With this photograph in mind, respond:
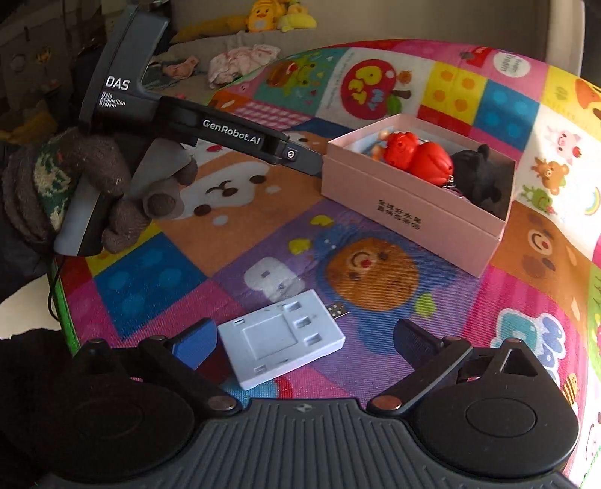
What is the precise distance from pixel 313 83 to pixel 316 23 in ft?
3.162

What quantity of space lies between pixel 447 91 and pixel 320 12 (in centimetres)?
120.6

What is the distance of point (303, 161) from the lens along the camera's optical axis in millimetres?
198

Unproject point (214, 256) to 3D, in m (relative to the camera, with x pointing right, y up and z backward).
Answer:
(-0.084, -0.003, -0.256)

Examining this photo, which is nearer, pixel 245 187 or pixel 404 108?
pixel 245 187

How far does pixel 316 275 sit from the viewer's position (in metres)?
0.242

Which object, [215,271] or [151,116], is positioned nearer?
[151,116]

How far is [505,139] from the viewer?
0.338 meters

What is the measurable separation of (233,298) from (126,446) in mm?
188

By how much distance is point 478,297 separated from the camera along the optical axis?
0.220 meters

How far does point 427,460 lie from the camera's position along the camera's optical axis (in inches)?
1.47

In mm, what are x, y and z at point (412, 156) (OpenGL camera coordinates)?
(116, 104, -270)

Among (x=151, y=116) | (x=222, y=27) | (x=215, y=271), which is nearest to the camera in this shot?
(x=151, y=116)

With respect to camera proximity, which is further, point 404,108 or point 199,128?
point 404,108

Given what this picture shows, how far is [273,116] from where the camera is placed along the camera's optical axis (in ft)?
1.798

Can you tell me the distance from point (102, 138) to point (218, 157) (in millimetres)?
284

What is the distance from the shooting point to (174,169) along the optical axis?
183mm

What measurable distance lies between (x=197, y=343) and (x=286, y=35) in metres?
1.482

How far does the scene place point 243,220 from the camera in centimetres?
29.4

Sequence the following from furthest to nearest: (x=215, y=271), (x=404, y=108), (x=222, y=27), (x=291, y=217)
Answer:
(x=222, y=27) > (x=404, y=108) > (x=291, y=217) > (x=215, y=271)

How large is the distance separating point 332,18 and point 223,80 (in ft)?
2.134

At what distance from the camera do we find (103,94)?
11.2cm

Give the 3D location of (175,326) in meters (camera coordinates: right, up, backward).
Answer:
(-0.102, -0.058, -0.201)
